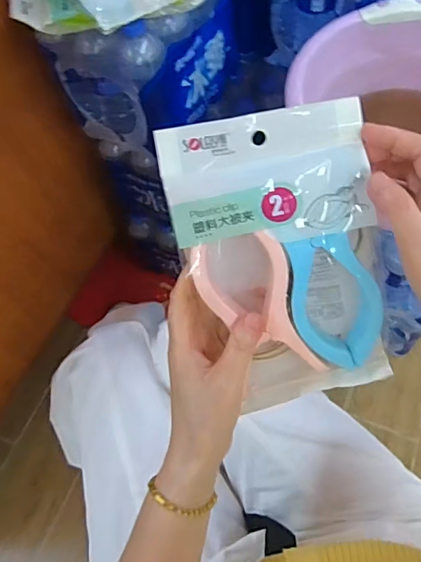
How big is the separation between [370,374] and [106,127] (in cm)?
56.5

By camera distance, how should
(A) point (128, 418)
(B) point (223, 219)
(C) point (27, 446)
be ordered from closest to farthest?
(B) point (223, 219)
(A) point (128, 418)
(C) point (27, 446)

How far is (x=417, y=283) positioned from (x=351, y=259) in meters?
0.057

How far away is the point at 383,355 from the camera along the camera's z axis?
1.232ft

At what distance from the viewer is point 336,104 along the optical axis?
291 mm

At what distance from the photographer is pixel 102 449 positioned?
586 mm

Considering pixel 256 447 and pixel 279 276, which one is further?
pixel 256 447

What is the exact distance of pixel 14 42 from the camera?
2.138 ft

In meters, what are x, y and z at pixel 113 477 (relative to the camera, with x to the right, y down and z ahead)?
(-0.105, 0.213, 0.576)

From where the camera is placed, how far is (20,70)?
0.681 m

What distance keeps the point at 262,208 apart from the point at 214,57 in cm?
48.8

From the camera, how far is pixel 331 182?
0.308 metres

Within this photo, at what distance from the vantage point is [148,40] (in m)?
0.580

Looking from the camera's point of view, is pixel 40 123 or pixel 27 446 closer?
pixel 40 123

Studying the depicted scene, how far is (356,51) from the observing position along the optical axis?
2.074 ft

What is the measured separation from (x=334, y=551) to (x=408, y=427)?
646 mm

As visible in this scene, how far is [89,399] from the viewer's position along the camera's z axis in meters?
0.606

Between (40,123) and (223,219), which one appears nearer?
(223,219)

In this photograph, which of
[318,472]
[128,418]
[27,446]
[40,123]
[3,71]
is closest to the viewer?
[318,472]

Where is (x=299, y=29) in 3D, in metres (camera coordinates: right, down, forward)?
(0.144, -0.407, 0.739)

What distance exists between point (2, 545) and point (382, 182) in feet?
3.478

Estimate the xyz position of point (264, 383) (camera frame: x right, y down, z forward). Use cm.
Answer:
(4.3, 7.8, 38.4)

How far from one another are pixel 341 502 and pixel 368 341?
0.227 metres
